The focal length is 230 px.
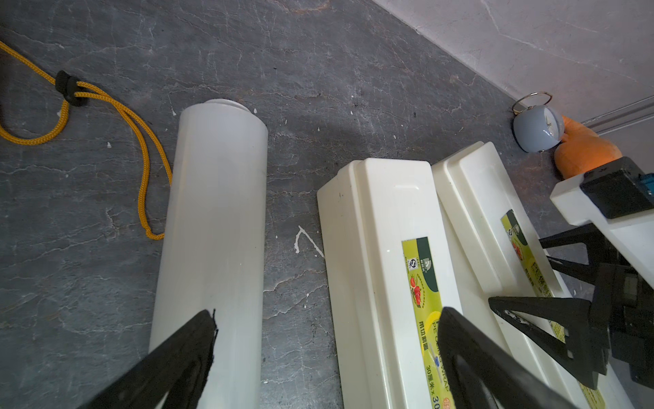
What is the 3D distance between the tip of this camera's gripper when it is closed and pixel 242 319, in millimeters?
74

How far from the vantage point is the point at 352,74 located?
0.315 metres

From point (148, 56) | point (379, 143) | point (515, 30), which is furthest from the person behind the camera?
point (515, 30)

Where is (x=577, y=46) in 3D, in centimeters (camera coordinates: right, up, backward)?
(49.5, 27.4, -44.8)

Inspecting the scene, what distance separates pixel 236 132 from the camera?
161 millimetres

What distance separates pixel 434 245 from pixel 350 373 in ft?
0.399

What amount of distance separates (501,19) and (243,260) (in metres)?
0.572

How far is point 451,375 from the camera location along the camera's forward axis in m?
0.087

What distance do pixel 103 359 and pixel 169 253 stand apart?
8.7 cm

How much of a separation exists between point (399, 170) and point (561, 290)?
0.819 ft

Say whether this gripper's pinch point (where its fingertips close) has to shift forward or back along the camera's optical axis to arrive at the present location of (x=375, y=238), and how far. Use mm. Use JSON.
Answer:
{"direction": "forward", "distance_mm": 66}

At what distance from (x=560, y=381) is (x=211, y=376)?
0.979ft

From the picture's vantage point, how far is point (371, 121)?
1.015ft

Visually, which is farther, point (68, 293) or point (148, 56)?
point (148, 56)

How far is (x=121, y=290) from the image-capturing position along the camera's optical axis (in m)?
0.163

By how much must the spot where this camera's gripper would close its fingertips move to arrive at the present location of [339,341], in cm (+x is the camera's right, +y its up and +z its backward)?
(1.2, -7.6, -11.5)

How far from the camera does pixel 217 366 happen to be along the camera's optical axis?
0.129m

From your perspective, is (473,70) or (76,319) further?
(473,70)

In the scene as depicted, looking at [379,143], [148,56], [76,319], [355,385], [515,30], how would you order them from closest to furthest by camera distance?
[76,319] → [355,385] → [148,56] → [379,143] → [515,30]

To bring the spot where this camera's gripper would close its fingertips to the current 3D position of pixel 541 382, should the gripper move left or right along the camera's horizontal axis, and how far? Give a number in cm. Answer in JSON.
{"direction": "right", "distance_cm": 5.6}

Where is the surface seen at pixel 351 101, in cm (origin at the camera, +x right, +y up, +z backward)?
(3.4, 11.7, -30.3)

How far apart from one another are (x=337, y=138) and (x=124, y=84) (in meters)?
0.204

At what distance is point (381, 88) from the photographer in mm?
335

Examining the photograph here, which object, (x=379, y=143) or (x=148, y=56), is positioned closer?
(x=148, y=56)

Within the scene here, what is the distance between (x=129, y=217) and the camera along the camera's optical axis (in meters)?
0.175

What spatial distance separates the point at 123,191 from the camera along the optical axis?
6.95 inches

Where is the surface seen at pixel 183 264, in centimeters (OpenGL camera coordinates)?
(-8.5, -3.8, -13.5)
